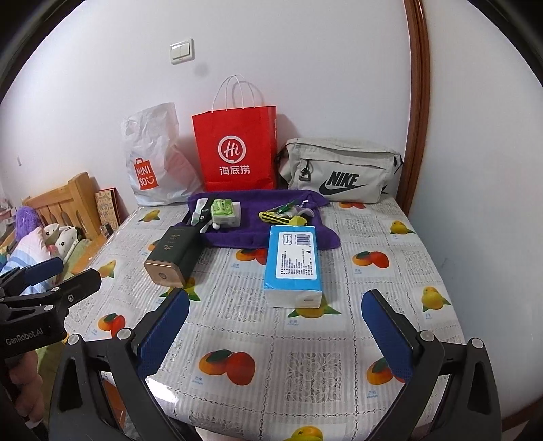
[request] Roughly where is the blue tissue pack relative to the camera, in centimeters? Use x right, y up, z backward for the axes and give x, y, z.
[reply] (2.5, -8.0, -30.7)
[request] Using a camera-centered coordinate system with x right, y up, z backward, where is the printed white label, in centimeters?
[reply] (3.1, -5.3, -34.0)
